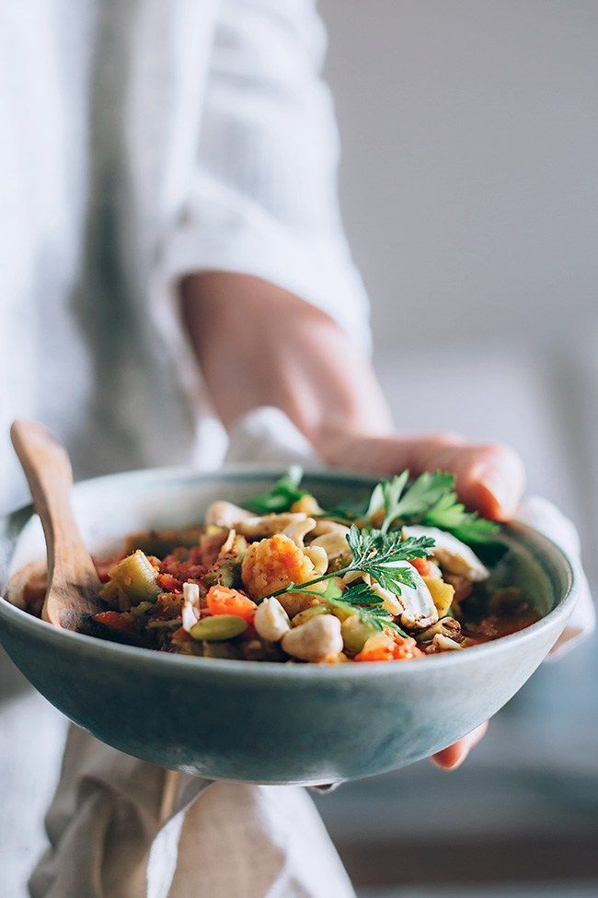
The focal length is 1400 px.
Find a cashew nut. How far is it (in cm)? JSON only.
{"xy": [315, 639], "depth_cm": 43.0}
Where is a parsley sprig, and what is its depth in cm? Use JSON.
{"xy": [373, 559], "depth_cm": 48.1}
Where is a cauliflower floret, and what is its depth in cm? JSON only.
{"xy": [279, 571], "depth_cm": 46.7}
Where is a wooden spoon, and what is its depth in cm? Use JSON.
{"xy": [58, 528], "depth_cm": 50.5}
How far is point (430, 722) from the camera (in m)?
0.426
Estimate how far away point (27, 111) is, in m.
0.639
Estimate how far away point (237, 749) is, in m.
0.419
